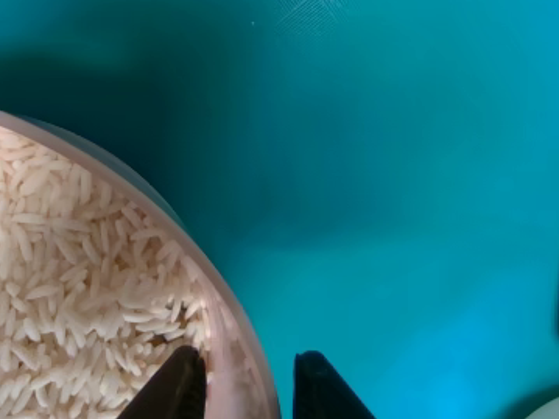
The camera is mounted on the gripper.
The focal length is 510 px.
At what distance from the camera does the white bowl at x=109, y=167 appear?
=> 104 millimeters.
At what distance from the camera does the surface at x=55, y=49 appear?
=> 103 millimeters.
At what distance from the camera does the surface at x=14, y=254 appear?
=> 102 millimeters.
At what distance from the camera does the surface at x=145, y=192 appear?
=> 107 millimeters.
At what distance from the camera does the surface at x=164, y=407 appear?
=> 69 millimeters.
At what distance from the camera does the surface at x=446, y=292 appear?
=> 134 millimeters.
